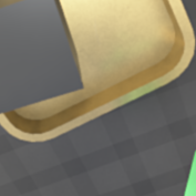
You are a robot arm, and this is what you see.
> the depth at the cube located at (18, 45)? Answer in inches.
Approximately 3.5 in
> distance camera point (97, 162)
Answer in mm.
Approximately 148 mm
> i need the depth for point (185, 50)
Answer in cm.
Approximately 11.5 cm
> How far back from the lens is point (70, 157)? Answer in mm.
Approximately 145 mm
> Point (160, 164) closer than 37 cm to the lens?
Yes
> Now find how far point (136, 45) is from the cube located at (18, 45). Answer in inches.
Approximately 1.9 in
